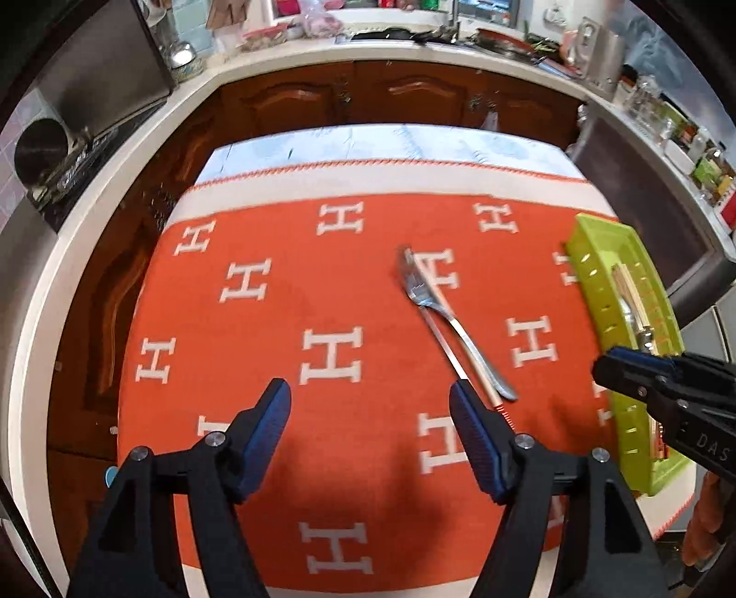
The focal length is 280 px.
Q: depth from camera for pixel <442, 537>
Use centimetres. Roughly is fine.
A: Around 15 cm.
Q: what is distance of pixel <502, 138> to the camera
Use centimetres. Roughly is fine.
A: I'd estimate 40 cm.
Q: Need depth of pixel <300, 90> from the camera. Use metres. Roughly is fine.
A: Depth: 0.55 m.
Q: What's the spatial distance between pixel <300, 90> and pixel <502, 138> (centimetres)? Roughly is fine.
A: They're about 51 cm apart.
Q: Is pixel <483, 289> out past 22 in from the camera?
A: No.
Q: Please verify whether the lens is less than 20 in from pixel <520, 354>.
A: Yes.
